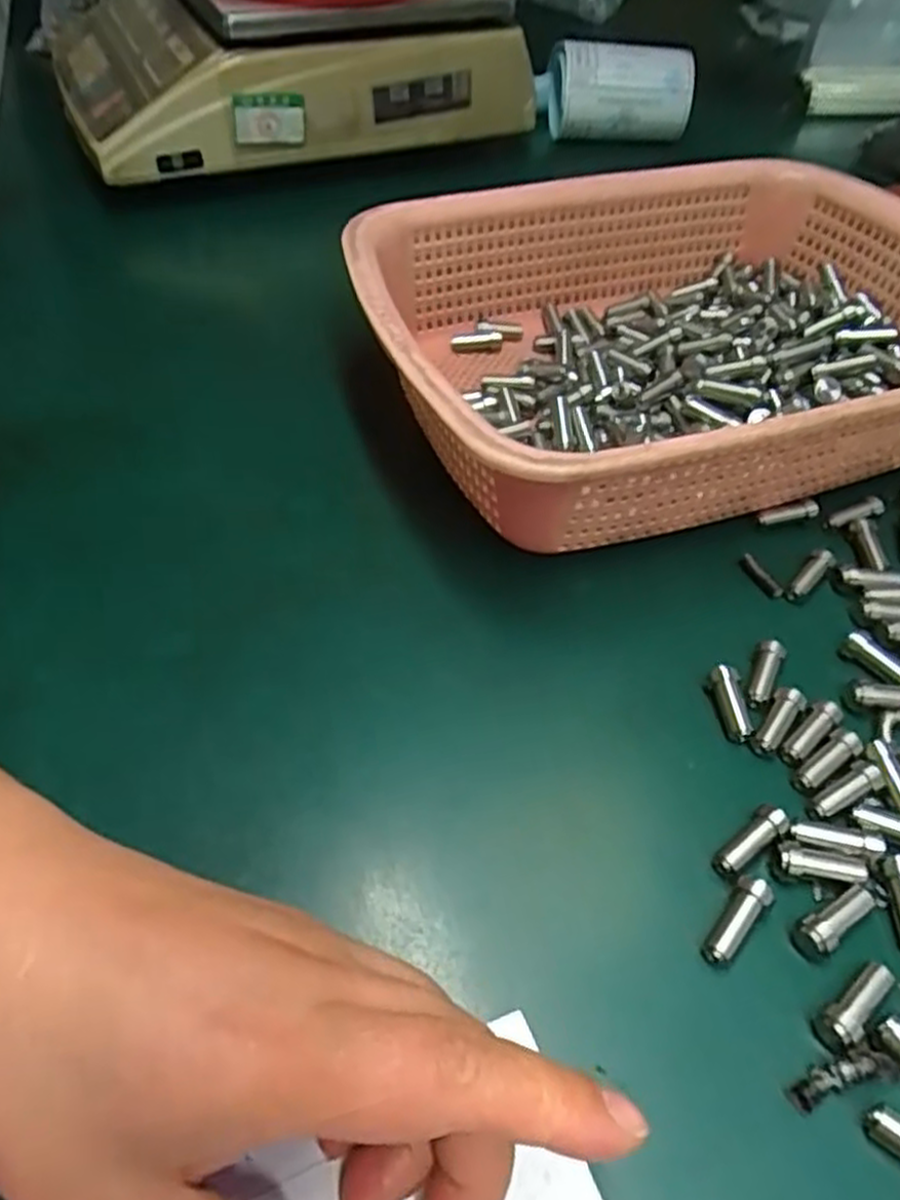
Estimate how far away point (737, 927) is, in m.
0.230
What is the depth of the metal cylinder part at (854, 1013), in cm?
22.0
